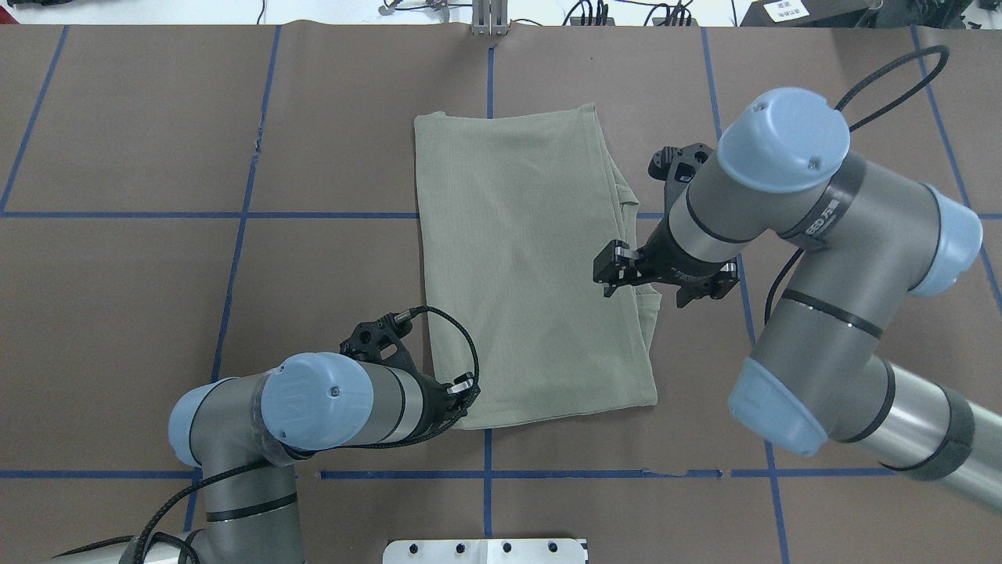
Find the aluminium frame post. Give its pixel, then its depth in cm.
(489, 17), 99.1 cm
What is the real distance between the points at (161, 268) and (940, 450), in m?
0.982
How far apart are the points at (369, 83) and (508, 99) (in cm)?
25.3
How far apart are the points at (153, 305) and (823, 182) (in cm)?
89.0
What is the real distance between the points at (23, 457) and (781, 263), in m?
1.145
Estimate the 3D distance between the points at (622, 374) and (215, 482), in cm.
53.0
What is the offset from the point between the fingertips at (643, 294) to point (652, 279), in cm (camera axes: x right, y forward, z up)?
-1.3, -8.6, 1.9
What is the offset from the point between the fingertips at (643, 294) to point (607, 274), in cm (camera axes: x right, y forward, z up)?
-5.8, -6.9, 2.4
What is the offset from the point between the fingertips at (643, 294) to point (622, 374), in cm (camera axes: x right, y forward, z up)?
-0.2, 11.3, -11.8
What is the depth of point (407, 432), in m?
0.541
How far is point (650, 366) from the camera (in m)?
0.802
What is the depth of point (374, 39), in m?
1.026
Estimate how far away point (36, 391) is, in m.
0.789
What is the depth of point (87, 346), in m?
0.817
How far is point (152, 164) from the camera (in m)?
0.931
